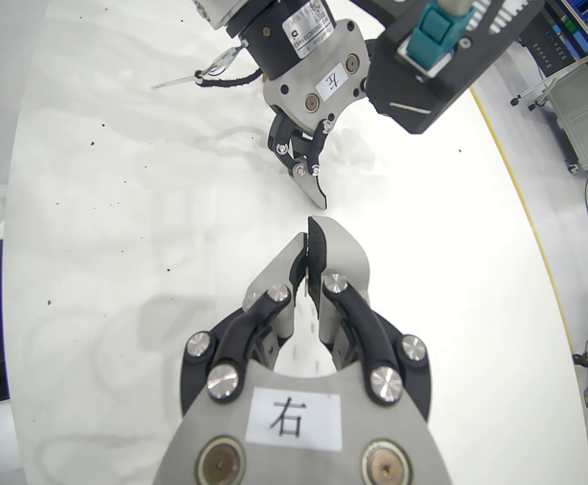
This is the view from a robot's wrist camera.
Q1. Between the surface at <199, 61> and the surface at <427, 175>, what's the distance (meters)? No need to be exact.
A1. 0.30 m

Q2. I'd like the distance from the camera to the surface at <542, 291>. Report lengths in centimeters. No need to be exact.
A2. 28 cm

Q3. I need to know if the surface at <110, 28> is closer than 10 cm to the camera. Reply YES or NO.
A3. NO

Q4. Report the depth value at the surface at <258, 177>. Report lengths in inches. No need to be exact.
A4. 8 in

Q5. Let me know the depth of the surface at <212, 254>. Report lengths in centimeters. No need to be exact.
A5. 19 cm

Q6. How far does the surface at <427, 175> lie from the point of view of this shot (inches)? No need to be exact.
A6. 10 in

